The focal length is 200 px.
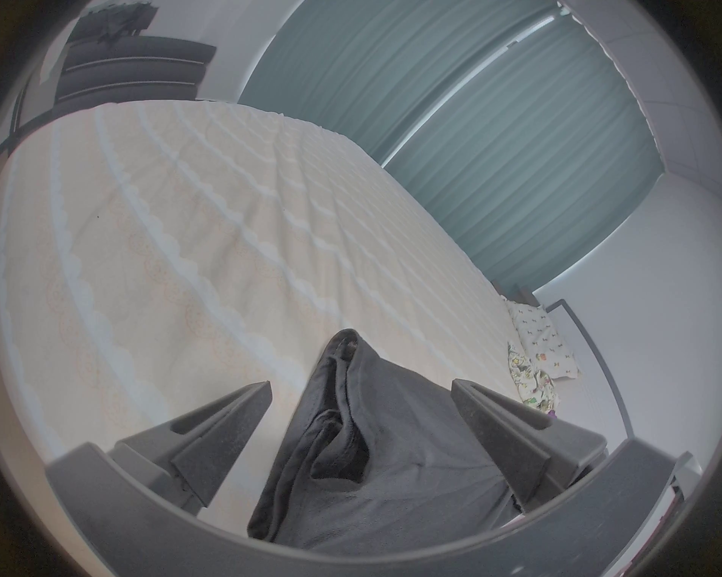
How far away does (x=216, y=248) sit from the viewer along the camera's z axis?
147 millimetres

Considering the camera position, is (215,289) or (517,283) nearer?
(215,289)

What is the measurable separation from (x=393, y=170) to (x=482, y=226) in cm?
84.9

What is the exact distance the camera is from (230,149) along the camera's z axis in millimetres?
239

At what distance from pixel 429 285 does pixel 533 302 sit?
1.701 metres

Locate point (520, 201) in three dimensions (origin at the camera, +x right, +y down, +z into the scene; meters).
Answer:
(1.262, -0.687, 1.203)

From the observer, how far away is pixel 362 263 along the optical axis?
0.289m

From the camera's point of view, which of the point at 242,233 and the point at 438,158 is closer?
the point at 242,233

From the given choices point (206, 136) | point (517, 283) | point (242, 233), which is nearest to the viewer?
point (242, 233)

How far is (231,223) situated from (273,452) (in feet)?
0.661

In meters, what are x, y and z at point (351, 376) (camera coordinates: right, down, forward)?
(-0.008, 0.068, 0.143)

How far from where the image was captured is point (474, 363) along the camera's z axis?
1.195 feet

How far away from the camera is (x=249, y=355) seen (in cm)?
12.4

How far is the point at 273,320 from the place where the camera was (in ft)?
0.498

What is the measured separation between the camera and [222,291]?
0.134 m

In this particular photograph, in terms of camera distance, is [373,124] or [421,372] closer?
[421,372]

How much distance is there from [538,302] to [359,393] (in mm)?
2053

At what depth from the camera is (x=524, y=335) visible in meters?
1.029

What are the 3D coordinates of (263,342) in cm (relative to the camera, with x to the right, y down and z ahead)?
(-7.4, 4.1, 13.6)

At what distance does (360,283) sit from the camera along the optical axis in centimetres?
25.8

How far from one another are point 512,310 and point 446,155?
125.2cm

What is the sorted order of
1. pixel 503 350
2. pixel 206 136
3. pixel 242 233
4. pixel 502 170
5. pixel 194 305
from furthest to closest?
pixel 502 170 → pixel 503 350 → pixel 206 136 → pixel 242 233 → pixel 194 305

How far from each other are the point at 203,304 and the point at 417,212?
0.927 m
